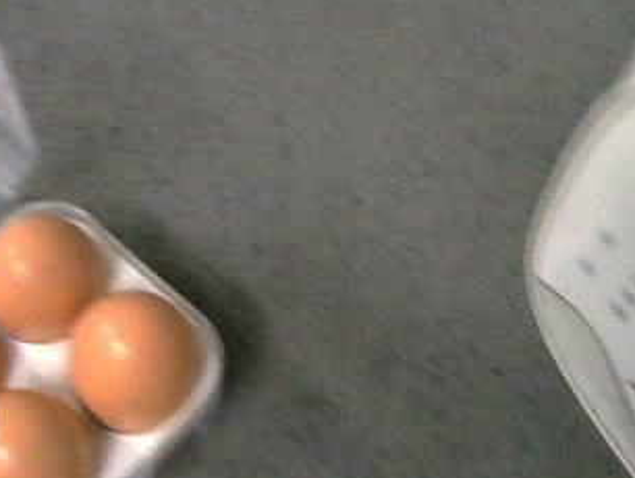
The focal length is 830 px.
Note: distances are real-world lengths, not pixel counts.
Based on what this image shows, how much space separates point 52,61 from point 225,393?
17.6 centimetres

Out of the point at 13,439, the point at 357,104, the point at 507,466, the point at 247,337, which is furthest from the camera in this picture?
the point at 357,104

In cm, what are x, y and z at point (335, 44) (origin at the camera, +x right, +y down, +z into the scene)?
(0.7, -8.6, 36.5)

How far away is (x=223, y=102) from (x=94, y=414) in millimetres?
152

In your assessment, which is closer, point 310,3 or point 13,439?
point 13,439

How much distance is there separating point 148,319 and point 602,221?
132mm

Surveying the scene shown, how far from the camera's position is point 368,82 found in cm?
35.4

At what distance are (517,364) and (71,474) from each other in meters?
0.154

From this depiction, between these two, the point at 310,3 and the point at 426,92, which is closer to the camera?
the point at 426,92

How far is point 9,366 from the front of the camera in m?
0.258

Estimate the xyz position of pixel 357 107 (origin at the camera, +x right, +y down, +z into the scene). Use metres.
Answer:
(0.016, -0.055, 0.348)

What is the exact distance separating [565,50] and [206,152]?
0.523ft

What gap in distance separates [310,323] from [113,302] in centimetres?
7.7

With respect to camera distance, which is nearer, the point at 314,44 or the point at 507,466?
the point at 507,466

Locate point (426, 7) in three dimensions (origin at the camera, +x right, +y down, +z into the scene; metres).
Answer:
(0.048, -0.104, 0.374)

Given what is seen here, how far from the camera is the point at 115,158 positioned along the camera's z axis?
33.5 cm

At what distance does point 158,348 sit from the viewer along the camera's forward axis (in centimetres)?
25.0

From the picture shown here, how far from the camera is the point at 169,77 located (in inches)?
14.02

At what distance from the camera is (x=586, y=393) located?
0.260 metres

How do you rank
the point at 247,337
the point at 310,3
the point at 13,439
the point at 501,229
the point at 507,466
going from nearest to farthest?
1. the point at 13,439
2. the point at 507,466
3. the point at 247,337
4. the point at 501,229
5. the point at 310,3

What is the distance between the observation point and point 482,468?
0.278 m

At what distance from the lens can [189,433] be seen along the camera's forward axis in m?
0.282

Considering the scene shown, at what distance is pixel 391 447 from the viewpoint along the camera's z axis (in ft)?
0.920
